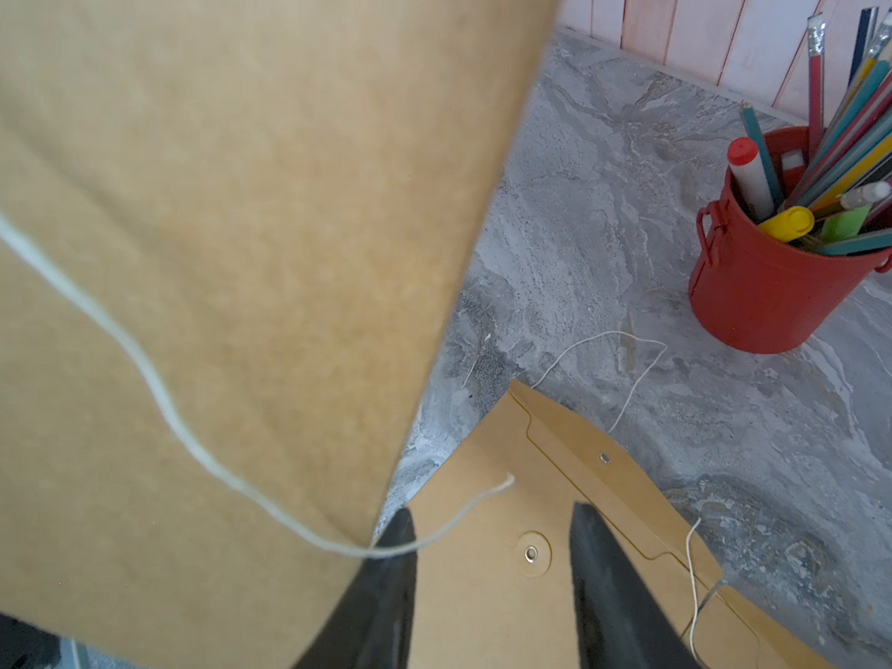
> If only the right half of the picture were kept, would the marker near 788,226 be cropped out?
no
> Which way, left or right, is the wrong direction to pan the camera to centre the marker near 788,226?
left
